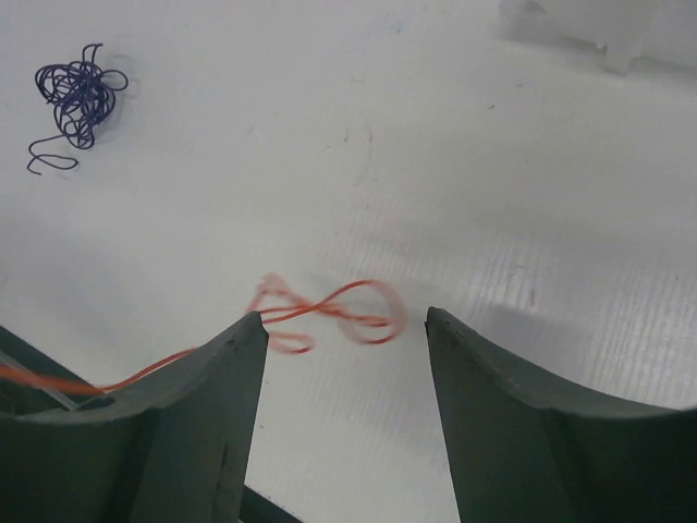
The camera sees the purple-blue knot located at column 76, row 92 at a depth of 36.2 centimeters.
To line the gripper up with the purple-blue knot located at column 76, row 92, it needs to move 23.4 centimeters to the left.
